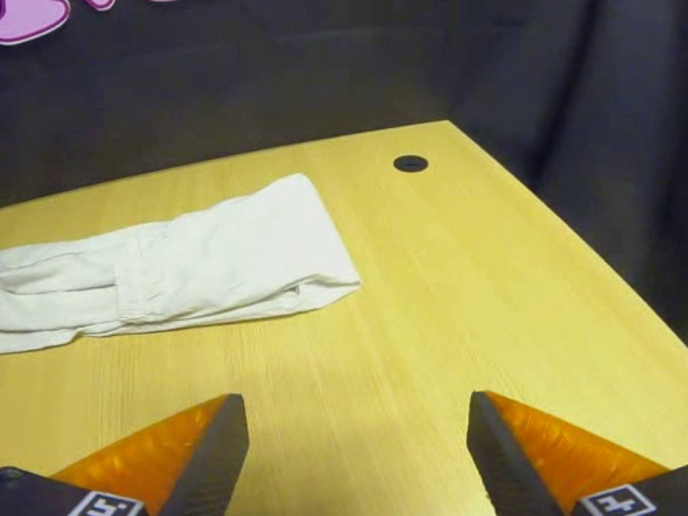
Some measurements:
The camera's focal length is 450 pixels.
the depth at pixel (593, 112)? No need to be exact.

67 centimetres

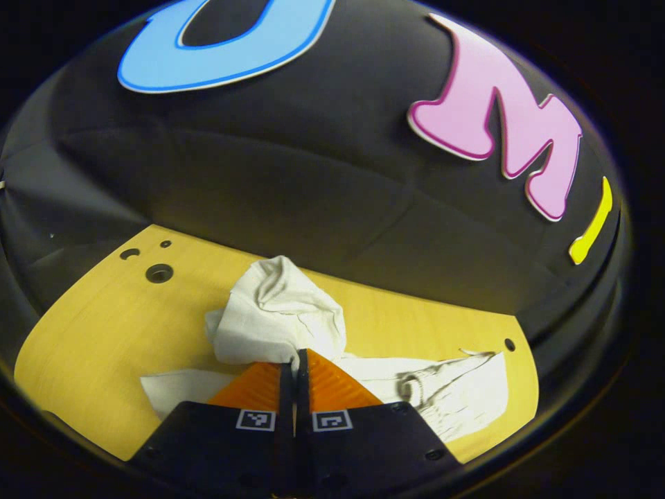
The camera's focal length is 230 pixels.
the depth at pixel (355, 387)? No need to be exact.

9 centimetres

